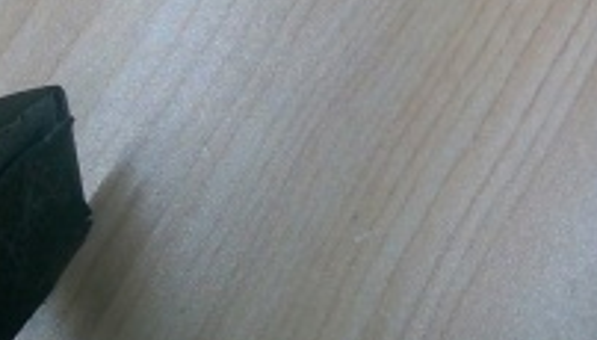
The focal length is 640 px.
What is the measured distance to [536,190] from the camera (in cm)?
9.6

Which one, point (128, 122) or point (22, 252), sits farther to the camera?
point (128, 122)

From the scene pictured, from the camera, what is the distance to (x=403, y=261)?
0.094 meters

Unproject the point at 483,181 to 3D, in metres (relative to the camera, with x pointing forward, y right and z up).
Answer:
(0.097, 0.028, -0.002)

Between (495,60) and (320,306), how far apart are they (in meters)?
0.049

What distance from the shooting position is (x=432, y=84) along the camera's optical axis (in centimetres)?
10.3

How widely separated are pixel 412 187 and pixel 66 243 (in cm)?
4.9

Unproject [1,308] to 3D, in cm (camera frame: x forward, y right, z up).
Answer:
(7.2, -3.1, -1.5)

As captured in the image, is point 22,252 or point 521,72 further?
point 521,72

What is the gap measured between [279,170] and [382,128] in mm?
17

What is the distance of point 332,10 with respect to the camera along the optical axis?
10.8 cm

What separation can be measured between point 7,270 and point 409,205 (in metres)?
0.054

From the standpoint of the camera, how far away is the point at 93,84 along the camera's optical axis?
0.106 metres

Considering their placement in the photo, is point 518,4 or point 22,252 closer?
point 22,252

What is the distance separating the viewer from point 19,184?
0.074 meters

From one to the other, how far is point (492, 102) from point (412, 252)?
0.092 ft

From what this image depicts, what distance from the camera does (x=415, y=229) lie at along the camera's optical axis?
0.313 ft

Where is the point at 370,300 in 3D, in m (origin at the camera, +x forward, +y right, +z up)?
(0.093, 0.011, -0.018)

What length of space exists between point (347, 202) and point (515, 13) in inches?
1.74

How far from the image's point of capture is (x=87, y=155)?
10.3 centimetres

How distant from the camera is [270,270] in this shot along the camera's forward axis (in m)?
0.095
